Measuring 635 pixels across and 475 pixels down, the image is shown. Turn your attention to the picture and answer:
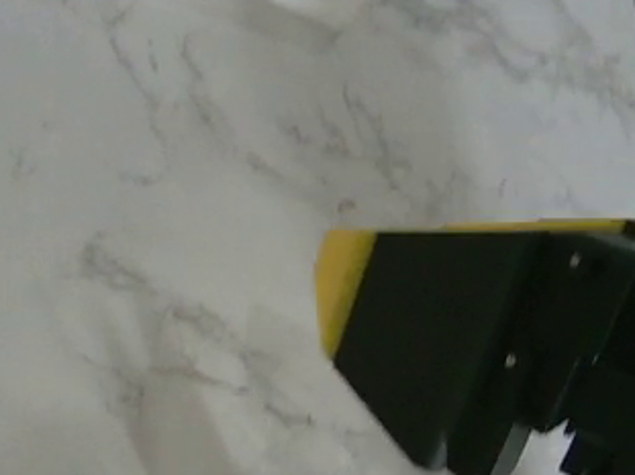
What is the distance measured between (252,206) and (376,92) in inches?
4.85

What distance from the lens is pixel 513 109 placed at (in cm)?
53.8

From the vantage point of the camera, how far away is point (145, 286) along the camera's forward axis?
11.19 inches

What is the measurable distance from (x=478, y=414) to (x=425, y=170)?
0.27m

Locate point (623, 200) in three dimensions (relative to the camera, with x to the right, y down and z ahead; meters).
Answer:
(0.230, -0.027, 0.641)

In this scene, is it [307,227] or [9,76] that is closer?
[9,76]

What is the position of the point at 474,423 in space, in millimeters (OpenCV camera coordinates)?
(35, 42, 183)

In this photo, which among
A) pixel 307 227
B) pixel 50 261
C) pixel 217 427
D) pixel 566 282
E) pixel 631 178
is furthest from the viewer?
pixel 631 178

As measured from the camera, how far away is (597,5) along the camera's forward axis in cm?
69.6

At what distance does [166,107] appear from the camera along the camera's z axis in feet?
1.03

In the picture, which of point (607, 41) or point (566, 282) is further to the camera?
point (607, 41)

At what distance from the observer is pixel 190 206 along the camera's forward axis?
1.016 ft

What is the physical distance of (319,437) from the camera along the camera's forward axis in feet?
1.09

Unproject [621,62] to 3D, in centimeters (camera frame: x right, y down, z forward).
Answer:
(24.9, -14.4, 70.7)

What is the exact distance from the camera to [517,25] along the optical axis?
572mm

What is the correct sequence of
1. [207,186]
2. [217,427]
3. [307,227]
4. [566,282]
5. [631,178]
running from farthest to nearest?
1. [631,178]
2. [307,227]
3. [207,186]
4. [217,427]
5. [566,282]

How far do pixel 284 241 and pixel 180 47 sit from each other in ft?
0.30

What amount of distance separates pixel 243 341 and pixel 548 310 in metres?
0.16

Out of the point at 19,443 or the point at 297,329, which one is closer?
the point at 19,443

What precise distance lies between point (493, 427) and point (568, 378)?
0.02 metres

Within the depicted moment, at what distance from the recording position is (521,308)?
0.18 meters

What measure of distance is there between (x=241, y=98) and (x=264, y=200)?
0.04 meters

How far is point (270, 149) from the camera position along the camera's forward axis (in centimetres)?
35.3
